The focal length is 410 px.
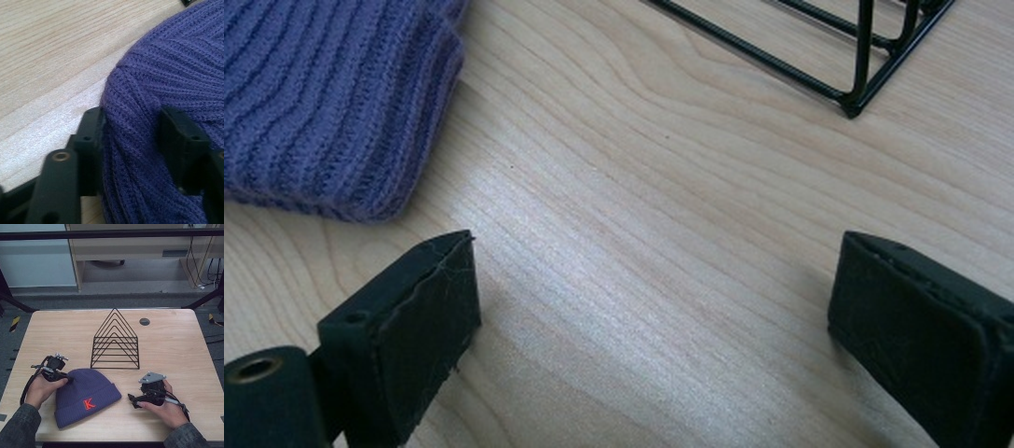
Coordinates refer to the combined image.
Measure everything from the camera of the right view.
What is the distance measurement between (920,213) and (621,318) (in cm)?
8.7

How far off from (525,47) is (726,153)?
8.1 cm

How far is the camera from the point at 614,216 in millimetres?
112

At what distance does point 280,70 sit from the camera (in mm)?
106

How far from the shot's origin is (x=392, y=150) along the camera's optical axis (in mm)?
105

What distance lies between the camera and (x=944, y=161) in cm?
11.9

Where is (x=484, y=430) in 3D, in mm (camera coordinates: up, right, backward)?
(-45, -29, -88)

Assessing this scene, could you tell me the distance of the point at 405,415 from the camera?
62 mm

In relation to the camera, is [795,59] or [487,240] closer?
[487,240]

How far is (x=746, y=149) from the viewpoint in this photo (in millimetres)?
122

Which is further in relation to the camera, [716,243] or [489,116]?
[489,116]

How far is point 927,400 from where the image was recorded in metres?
0.06

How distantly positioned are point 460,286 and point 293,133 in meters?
0.06

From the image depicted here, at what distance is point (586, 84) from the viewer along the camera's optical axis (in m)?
0.14

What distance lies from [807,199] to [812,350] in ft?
0.14

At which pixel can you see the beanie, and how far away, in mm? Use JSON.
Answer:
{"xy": [325, 84], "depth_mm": 103}

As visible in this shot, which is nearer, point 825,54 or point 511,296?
point 511,296

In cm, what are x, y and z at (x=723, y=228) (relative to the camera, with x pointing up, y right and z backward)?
(-0.1, 2.9, -11.0)
